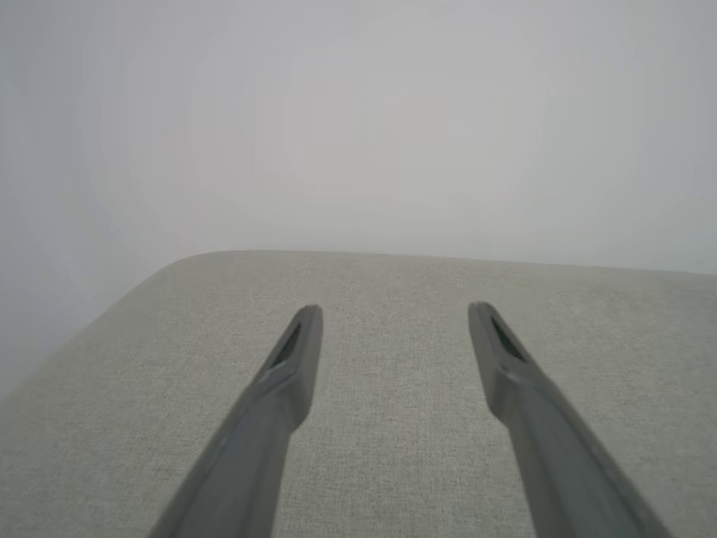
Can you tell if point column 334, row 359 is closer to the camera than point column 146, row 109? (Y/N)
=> Y.
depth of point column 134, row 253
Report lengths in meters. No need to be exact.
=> 0.73
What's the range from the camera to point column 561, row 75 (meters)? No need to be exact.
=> 0.51
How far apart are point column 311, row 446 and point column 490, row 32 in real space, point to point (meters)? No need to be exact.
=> 0.57
